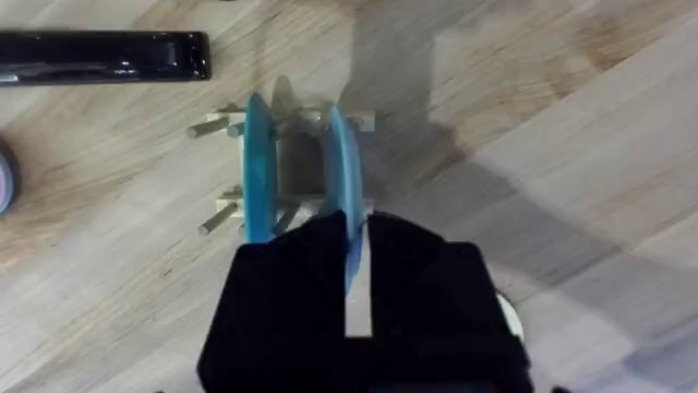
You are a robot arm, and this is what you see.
Q1. Give me the depth of the rack @ (224,201). Give it in inches.
A1. approx. 12.4 inches

Q2. Give me the depth of the spot at (600,107). Give it in inches.
A2. approx. 11.7 inches

Q3. Give me the depth of the spot at (149,38). Give it in inches.
A3. approx. 10.8 inches

Q4. Give me the depth of the spot at (50,356). Give it in inches.
A4. approx. 15.0 inches

Q5. Give me the depth of the spot at (500,28). Give it in inches.
A5. approx. 11.3 inches

